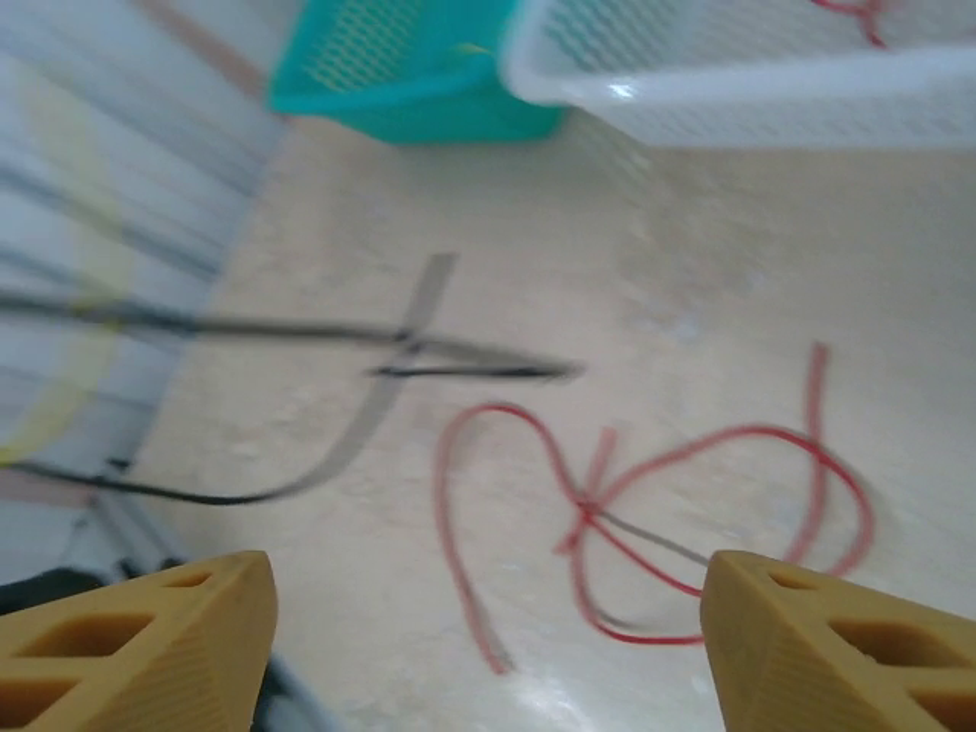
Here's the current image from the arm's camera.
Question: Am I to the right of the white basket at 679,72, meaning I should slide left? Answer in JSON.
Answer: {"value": false}

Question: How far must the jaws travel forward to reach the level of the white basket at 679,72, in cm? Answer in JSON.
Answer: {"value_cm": 21.6}

